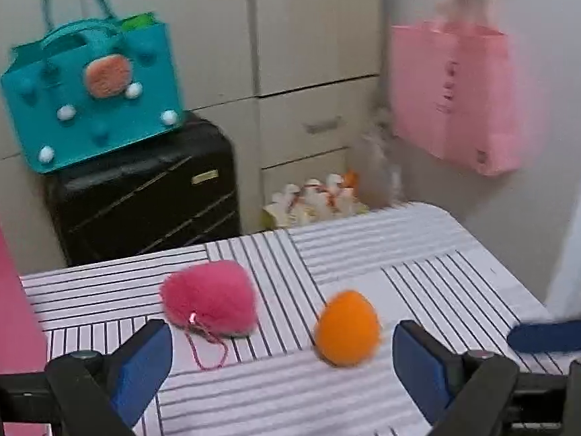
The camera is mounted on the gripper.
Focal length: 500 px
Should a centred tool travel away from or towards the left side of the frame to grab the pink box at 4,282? towards
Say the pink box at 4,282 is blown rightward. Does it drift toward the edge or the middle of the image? the middle
